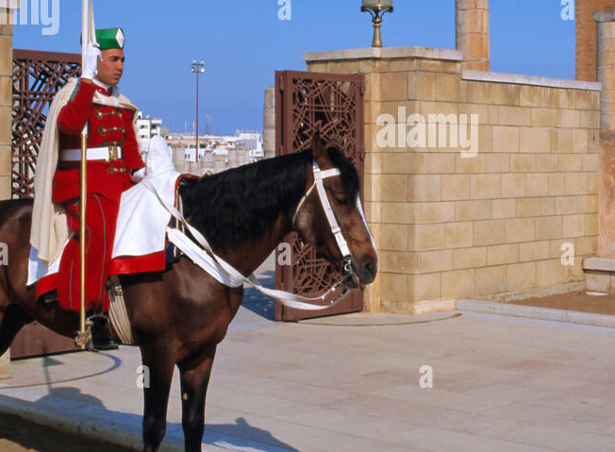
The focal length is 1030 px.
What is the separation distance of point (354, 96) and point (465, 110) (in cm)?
140

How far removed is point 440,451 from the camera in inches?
251

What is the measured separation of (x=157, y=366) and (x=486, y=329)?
664 cm

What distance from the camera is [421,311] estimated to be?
1213 centimetres

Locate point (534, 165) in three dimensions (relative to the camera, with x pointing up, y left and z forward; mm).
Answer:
(800, -3019, 13444)

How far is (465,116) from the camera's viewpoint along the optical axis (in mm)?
12442

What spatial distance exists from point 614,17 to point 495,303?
54.9ft

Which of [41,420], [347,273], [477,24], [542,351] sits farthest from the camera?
[477,24]

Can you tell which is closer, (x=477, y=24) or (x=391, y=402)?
(x=391, y=402)

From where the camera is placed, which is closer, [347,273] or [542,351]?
[347,273]

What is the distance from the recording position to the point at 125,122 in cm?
541

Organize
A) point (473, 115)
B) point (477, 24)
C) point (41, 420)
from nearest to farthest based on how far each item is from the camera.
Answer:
point (41, 420)
point (473, 115)
point (477, 24)

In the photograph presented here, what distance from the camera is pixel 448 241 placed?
486 inches

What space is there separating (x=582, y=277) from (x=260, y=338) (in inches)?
216

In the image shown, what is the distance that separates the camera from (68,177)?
17.4 ft

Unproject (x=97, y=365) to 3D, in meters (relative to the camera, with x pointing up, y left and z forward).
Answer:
(-1.23, 1.83, 9.41)

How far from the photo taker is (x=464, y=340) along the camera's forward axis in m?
10.5

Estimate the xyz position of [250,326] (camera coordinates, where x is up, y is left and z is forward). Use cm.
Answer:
(-112, 63, 1179)

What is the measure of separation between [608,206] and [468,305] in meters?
3.80

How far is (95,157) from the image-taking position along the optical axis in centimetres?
529

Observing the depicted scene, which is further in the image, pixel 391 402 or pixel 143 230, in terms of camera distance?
pixel 391 402

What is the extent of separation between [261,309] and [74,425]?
250 inches

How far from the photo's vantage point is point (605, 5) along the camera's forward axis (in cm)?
4364
